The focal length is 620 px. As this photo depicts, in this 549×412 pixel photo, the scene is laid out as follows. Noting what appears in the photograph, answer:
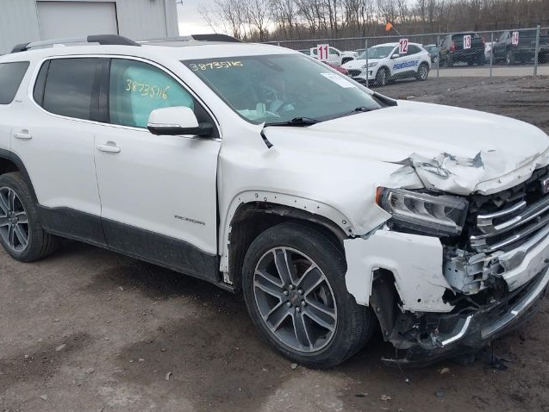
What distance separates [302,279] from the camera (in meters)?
3.59

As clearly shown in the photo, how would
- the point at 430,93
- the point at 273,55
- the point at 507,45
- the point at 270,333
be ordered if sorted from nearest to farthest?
the point at 270,333 → the point at 273,55 → the point at 430,93 → the point at 507,45

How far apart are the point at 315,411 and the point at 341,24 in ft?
175

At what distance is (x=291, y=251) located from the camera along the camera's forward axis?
11.8 ft

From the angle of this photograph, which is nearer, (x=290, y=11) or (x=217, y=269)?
(x=217, y=269)

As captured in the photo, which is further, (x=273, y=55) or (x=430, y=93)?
(x=430, y=93)

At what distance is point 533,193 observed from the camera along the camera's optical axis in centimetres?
360

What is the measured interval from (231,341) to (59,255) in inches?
102

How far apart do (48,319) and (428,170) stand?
121 inches

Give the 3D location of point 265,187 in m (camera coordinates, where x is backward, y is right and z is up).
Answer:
(-3.57, -0.06, 0.11)

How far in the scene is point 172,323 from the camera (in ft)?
14.5

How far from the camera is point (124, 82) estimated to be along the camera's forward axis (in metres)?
4.60

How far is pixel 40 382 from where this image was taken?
373 cm

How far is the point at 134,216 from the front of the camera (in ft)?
14.7

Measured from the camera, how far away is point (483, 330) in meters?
3.23

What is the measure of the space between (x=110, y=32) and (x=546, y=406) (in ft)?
84.9

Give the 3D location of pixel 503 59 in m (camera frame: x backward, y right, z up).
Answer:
(-28.97, 10.69, 6.81)

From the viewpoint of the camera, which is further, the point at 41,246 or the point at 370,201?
the point at 41,246

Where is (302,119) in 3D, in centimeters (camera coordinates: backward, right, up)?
(-395, 18, 56)

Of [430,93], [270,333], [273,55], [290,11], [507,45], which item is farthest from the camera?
[290,11]

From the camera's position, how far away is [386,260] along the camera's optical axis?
3106 mm

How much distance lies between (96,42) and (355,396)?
3.45m

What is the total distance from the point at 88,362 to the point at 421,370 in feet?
6.85
